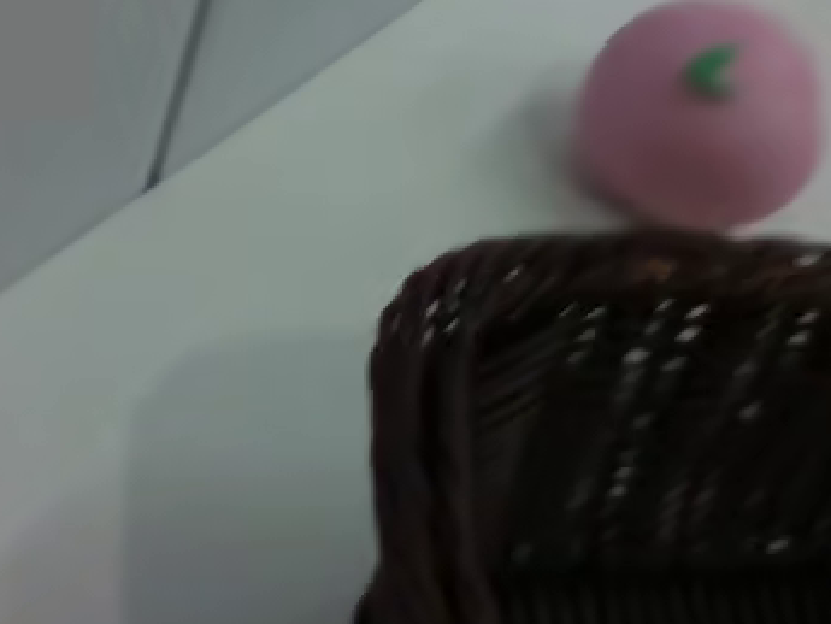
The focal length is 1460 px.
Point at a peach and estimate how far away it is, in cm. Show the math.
Pixel: (702, 112)
Endpoints: (580, 96), (821, 130)
Apparent size = sqrt((821 - 580)**2 + (130 - 96)**2) = 243 px
Real size ~ 6.6 cm
Depth = focal length * real size / apparent size = 1460 * 6.6 / 243 = 39.7 cm
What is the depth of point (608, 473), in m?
0.347
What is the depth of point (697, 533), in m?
0.373
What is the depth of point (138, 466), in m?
0.360
